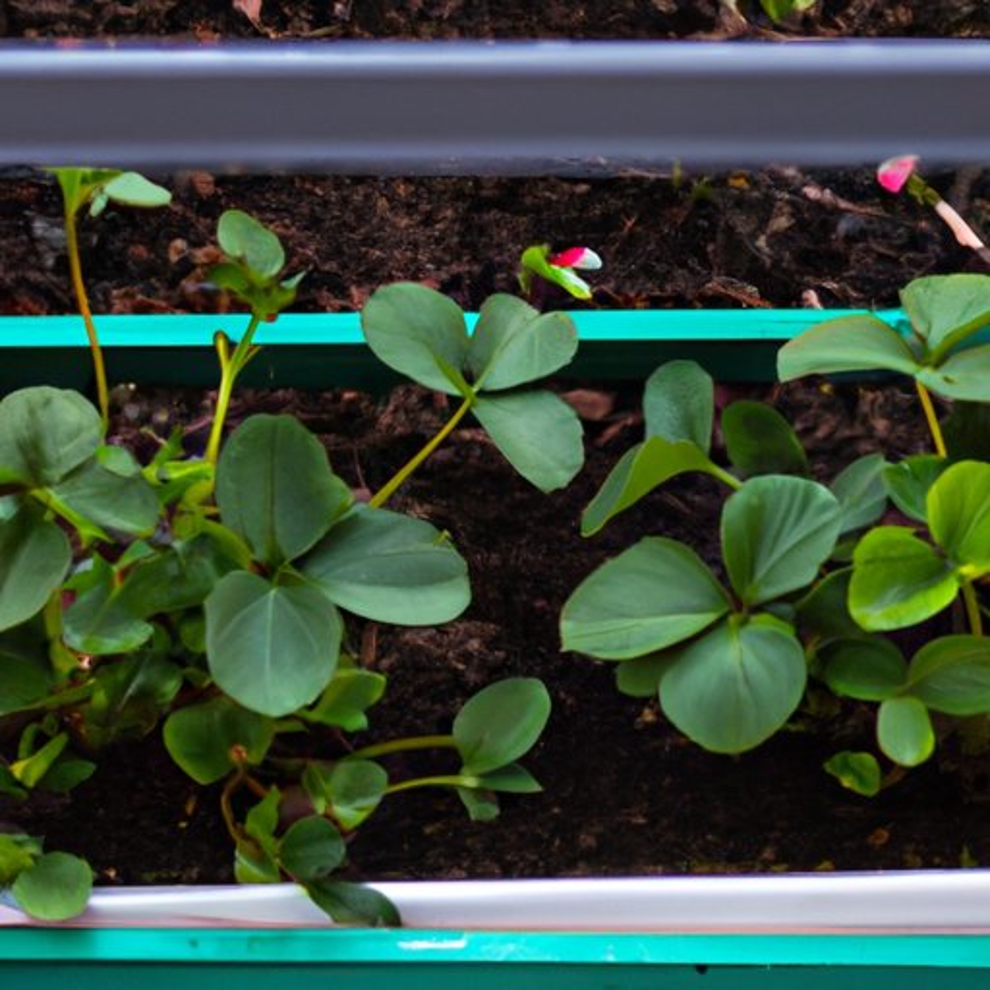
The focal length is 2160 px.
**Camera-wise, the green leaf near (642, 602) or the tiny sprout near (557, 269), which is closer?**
green leaf

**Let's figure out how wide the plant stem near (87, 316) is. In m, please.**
0.003

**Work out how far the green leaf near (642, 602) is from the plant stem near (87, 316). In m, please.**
0.175

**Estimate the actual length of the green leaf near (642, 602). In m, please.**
0.038

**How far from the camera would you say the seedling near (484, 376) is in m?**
0.534

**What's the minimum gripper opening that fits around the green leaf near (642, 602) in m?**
0.024

